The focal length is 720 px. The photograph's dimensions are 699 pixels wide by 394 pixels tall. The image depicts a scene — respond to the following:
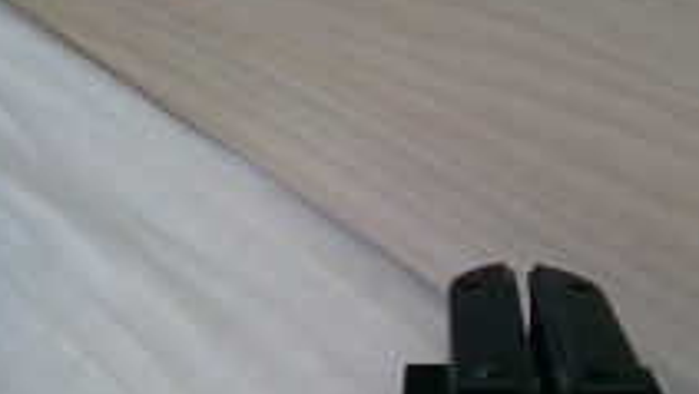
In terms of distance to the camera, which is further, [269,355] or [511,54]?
[511,54]

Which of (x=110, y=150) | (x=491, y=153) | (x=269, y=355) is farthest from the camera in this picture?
(x=110, y=150)

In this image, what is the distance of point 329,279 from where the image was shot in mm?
161

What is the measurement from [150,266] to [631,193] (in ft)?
0.367

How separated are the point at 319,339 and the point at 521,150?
0.067m

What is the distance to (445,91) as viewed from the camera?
18.9cm

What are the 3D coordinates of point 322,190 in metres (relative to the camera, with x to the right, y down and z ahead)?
(-0.006, -0.001, 0.176)

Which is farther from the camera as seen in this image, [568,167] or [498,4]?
[498,4]

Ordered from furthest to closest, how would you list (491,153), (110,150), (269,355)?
(110,150) → (491,153) → (269,355)

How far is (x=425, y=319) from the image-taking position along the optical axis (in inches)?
5.93

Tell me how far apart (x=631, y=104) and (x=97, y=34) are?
152mm

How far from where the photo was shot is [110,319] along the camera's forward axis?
0.165 meters

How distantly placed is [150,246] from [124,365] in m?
0.030

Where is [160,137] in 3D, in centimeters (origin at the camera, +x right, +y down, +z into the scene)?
(-4.8, -1.5, 19.6)

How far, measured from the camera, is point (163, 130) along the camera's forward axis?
197 millimetres

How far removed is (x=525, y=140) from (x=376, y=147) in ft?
0.121

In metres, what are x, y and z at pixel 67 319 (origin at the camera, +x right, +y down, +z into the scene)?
(-0.061, 0.028, 0.166)

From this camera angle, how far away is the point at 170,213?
0.590 ft

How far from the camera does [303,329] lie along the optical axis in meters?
0.154

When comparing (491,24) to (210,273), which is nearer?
(210,273)

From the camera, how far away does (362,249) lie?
0.164m

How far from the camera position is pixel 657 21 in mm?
192
